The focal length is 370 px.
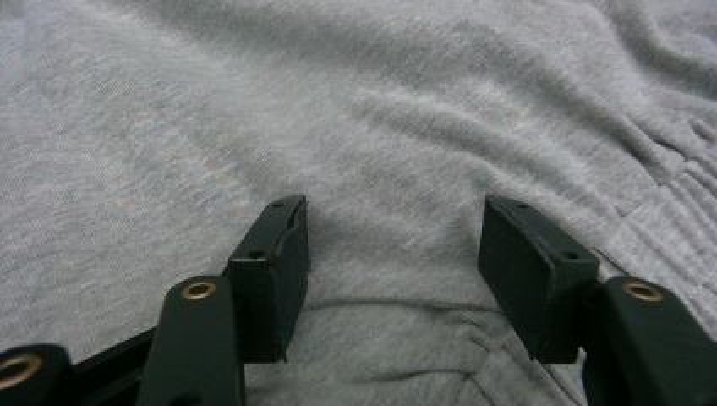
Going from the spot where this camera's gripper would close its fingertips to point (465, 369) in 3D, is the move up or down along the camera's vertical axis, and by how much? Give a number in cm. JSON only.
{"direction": "down", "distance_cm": 3.5}

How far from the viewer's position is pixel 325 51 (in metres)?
0.152

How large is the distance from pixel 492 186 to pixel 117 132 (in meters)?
0.128

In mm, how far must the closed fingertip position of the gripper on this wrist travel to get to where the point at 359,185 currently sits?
18

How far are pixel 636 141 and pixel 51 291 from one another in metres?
0.201

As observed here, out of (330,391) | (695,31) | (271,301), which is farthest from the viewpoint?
(695,31)

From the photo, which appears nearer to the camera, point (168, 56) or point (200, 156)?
point (200, 156)

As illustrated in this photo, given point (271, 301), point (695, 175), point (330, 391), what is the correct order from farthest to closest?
point (695, 175)
point (330, 391)
point (271, 301)

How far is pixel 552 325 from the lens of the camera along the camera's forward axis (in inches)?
2.82

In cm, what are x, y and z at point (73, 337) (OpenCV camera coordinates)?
(-7.1, 3.4, 9.1)

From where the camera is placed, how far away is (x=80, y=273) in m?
0.098

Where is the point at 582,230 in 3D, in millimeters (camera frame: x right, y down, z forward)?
(70, 9, 115)

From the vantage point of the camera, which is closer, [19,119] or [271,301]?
[271,301]

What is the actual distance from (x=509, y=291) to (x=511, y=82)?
103mm

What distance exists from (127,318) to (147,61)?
0.325ft

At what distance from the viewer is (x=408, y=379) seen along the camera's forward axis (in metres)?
0.094

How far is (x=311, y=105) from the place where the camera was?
0.146m

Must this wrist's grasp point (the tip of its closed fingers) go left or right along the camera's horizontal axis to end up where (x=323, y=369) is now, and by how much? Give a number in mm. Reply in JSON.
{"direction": "left", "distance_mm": 19}

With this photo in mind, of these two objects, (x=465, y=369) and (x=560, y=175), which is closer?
(x=465, y=369)

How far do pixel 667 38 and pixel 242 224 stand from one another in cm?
20.8

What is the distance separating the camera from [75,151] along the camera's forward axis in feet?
0.397

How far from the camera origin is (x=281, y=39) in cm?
15.2

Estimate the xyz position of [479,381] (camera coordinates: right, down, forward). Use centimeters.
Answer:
(3.1, 4.6, 9.3)

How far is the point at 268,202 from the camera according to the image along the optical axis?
115mm

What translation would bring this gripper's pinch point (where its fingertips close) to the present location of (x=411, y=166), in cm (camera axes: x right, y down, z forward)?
(0.8, -2.0, 1.2)

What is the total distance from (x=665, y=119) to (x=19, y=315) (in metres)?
0.234

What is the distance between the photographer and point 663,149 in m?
0.146
